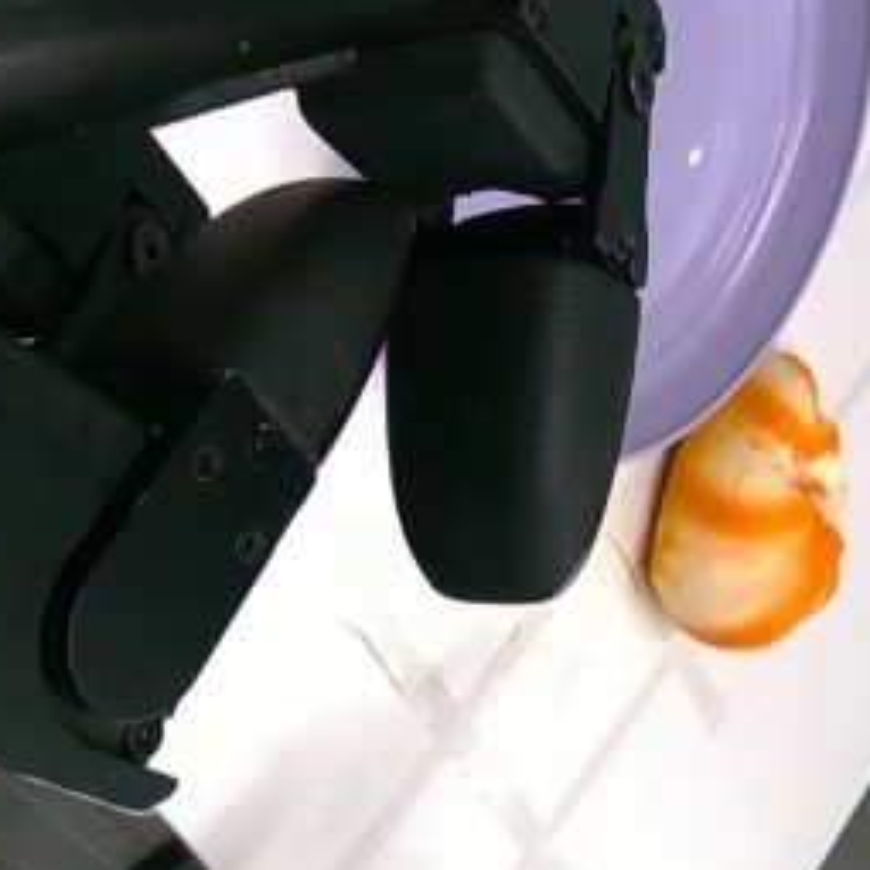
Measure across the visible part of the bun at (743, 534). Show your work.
Actual size ≈ 9.7 cm
Opposite edges: (743, 380), (743, 649)
Size in the image = 649 - 380 = 269 px
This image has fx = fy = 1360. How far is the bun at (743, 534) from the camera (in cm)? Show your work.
Depth = focal length · actual size / size in the image = 1360 · 9.7 / 269 = 49.0 cm
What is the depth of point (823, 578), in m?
0.50
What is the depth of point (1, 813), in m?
1.29
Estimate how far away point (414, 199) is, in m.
0.14
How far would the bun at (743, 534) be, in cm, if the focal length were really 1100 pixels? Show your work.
Depth = focal length · actual size / size in the image = 1100 · 9.7 / 269 = 39.7 cm
